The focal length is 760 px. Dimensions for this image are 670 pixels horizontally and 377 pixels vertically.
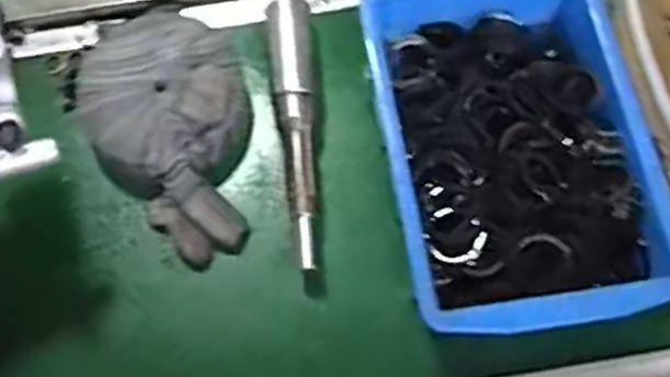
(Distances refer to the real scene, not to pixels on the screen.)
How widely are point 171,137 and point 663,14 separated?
0.883 ft

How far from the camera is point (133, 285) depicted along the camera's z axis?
1.467 feet

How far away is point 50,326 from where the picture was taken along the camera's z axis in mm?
439

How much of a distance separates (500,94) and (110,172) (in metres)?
0.236

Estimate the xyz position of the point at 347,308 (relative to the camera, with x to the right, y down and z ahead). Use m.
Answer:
(0.006, 0.068, 0.442)

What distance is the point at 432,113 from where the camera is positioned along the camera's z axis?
1.436 feet

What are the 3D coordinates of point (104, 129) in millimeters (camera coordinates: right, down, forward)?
(-138, -35, 447)

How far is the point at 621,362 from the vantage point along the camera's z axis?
1.426 feet

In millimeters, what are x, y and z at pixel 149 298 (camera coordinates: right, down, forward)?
(-109, 64, 446)

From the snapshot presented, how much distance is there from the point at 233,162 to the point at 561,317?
21.0cm

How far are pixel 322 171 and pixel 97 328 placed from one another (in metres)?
0.163

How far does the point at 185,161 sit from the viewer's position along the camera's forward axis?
0.439 metres

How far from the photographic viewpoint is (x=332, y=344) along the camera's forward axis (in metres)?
0.433

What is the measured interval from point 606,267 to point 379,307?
0.126 m

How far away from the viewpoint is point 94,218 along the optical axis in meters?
0.456

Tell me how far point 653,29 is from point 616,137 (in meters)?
0.077

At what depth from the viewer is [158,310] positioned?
0.444 metres

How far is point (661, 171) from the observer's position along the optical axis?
1.338 feet

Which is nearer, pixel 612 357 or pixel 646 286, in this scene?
pixel 646 286
